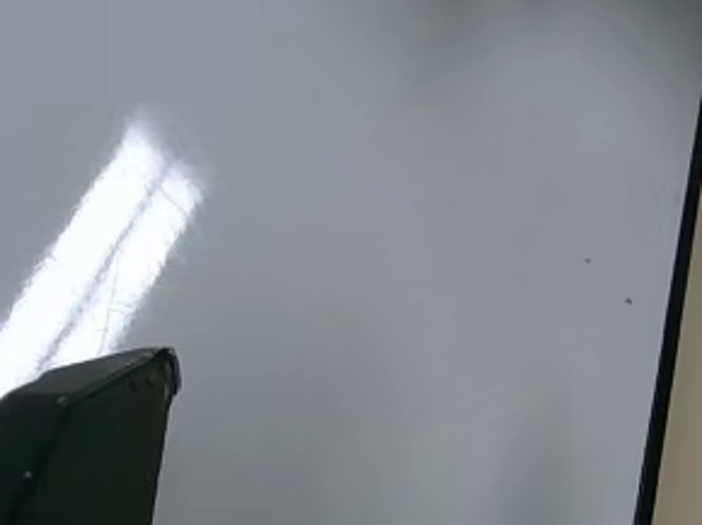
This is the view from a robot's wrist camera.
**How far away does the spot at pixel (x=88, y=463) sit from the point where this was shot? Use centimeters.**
7.7

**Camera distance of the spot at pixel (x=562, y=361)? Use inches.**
8.8

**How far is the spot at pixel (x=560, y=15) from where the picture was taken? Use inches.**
11.2

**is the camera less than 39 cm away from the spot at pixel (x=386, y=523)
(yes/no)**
Yes.

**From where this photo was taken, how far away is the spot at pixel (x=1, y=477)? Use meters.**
0.069

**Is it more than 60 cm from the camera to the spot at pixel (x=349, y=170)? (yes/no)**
No.

